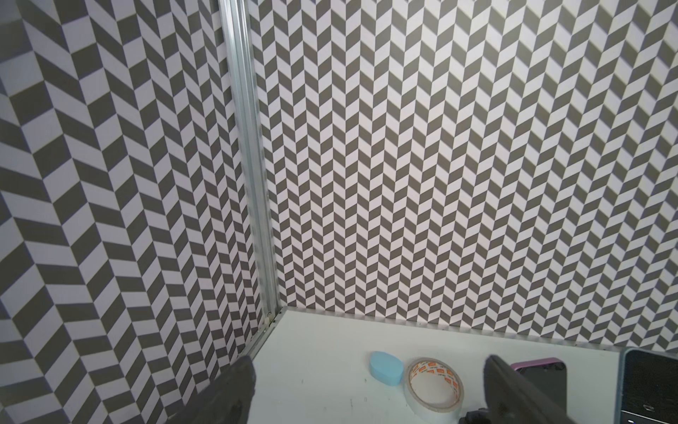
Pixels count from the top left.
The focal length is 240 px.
Which way is the phone seen at x=545, y=373 from the fingertips, left or right, and how far (millimeters)?
right: 191mm
Teleop check — nudging the hand 300mm forward, would it still be short of the tape roll seen at x=434, y=387?
no
For the next grasp on the tape roll seen at x=434, y=387, shift left or shift right?
right
